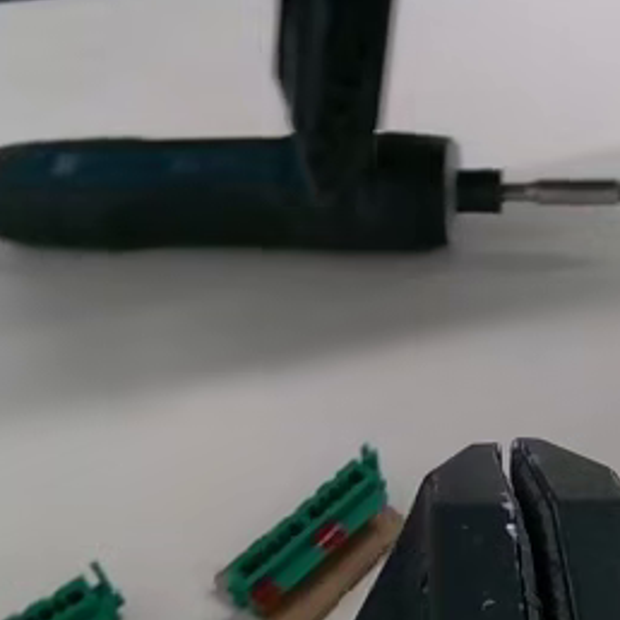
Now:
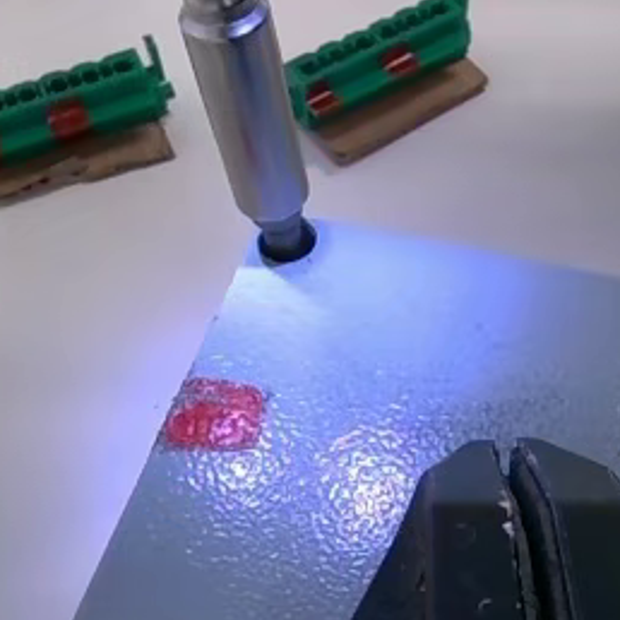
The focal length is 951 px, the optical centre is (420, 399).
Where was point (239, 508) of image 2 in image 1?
out of view
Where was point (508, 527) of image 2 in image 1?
on the gripper
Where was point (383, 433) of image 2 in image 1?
out of view
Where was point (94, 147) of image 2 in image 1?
out of view
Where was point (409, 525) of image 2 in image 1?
on the gripper
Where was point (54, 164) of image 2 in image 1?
out of view
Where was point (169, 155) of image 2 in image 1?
out of view
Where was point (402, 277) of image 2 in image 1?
out of view
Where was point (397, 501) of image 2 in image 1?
out of view
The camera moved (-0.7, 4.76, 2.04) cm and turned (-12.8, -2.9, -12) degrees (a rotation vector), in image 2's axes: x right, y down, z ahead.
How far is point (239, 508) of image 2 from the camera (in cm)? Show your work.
In image 1: out of view, so can't triangulate
Depth: about 10.9 cm
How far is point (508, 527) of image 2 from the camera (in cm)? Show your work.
In image 1: it moves with the camera, so can't triangulate
Depth: about 7.7 cm
